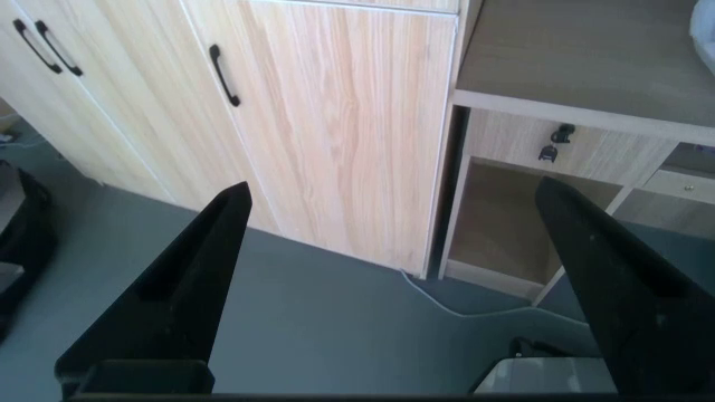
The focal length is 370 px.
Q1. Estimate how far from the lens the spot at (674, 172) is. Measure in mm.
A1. Approximately 488 mm.

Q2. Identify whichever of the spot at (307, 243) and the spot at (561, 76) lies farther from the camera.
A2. The spot at (307, 243) is the farther one.

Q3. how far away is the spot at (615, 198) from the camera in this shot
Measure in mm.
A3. 566 mm or so.

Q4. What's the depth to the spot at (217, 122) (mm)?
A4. Depth: 697 mm.

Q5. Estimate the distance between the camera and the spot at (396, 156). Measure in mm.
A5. It's roughly 615 mm from the lens.

